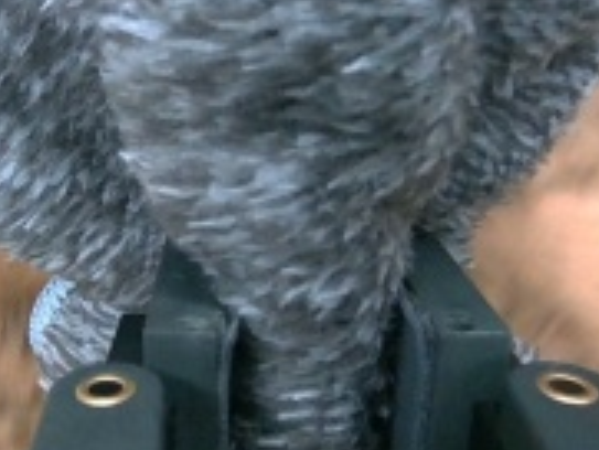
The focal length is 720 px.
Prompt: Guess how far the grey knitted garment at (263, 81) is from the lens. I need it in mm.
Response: roughly 69 mm

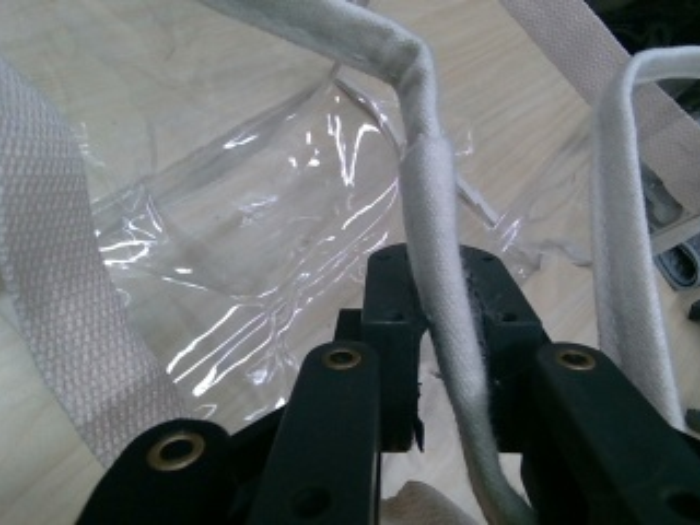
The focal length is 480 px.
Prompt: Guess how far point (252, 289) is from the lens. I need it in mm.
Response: roughly 268 mm

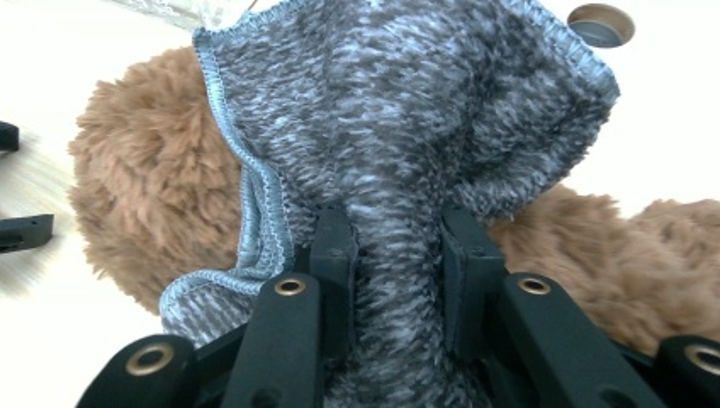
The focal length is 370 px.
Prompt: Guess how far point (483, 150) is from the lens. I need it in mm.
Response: roughly 100 mm

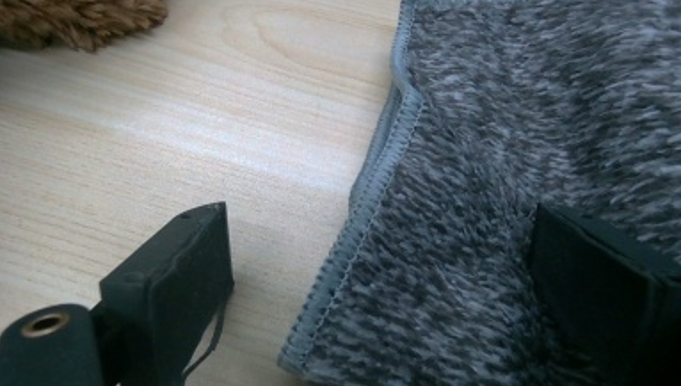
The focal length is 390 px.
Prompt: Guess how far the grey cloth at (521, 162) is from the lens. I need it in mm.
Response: roughly 109 mm

